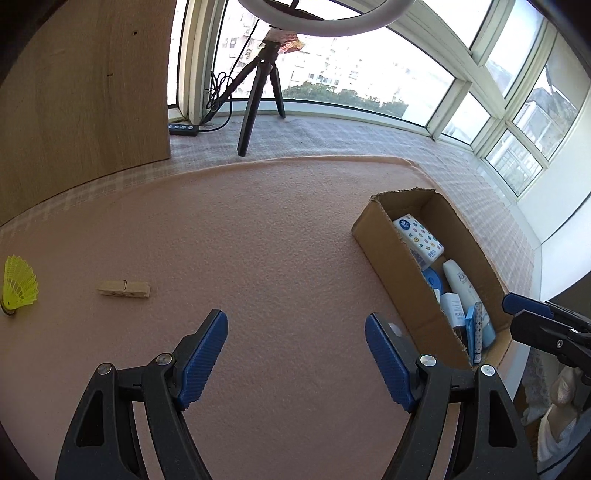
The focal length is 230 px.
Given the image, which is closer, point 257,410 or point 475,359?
point 257,410

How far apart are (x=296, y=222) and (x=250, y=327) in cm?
13.8

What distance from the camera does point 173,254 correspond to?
0.690ft

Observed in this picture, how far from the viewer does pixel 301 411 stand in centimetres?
16.2

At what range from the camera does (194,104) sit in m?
0.313

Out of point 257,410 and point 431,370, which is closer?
point 431,370

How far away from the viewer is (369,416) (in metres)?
0.170

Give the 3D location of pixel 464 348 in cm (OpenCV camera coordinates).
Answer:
(16.0, 9.3, 16.0)

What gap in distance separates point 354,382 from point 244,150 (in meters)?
0.343

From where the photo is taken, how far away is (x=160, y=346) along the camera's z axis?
160 mm

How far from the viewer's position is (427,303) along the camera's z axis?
0.197 m

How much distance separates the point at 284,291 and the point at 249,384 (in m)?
0.096

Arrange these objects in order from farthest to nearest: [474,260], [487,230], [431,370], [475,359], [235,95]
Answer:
[487,230] → [235,95] → [474,260] → [475,359] → [431,370]

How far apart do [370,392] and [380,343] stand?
0.466ft

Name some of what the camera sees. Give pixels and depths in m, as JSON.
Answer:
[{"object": "peg", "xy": [123, 288], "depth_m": 0.164}, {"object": "pink mat", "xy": [258, 240], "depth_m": 0.247}]

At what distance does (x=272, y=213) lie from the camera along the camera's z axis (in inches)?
10.76

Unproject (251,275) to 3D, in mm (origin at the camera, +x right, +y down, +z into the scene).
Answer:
(-45, 24, 222)

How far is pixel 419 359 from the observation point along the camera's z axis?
6.8cm
